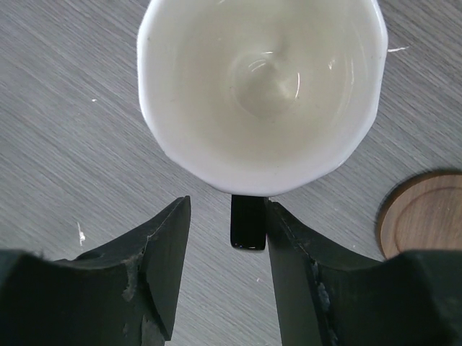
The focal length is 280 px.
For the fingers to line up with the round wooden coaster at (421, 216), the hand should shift 6 inches to the right.
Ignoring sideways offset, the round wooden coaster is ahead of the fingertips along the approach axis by 1 inch.
